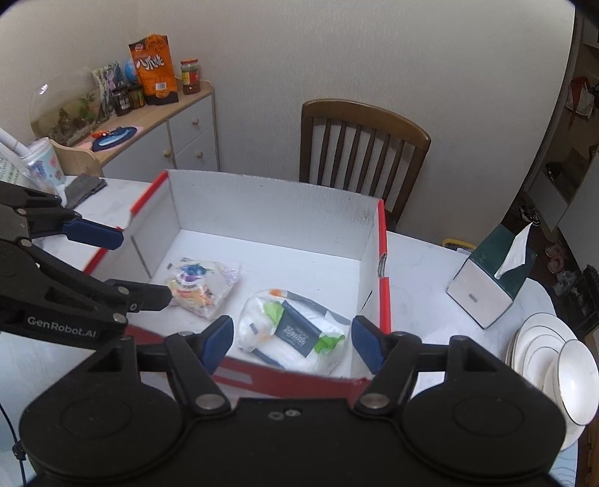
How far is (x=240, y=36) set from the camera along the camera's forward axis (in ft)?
2.432

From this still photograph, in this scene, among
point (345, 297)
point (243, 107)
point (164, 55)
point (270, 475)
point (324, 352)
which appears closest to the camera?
point (270, 475)

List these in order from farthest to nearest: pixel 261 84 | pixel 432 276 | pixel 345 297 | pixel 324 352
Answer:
pixel 261 84 → pixel 432 276 → pixel 345 297 → pixel 324 352

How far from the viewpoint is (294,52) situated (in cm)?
76.1

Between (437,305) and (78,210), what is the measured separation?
0.657 meters

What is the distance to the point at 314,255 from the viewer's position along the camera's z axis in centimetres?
38.7

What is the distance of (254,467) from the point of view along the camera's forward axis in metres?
0.039

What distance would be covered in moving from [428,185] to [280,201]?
0.889 meters

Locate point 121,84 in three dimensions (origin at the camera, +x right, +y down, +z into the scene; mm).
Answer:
(-626, -622, 727)

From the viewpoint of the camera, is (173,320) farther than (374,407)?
Yes

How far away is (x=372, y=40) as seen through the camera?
2.193 feet

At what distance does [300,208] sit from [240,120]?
839 millimetres

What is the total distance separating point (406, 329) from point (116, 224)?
0.478 m

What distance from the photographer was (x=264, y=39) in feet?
2.427

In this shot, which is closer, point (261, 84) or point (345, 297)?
point (345, 297)

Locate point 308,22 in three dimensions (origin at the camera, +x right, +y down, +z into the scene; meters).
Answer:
(0.050, -0.759, 0.669)

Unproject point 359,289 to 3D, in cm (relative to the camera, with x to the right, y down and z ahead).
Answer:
(8.5, 4.3, 35.2)

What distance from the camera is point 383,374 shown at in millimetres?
69

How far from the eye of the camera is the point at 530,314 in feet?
1.087

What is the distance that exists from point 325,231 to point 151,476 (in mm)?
341

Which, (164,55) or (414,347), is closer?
(414,347)

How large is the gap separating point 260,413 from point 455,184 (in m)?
1.157

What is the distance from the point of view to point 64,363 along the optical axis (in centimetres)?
24.3
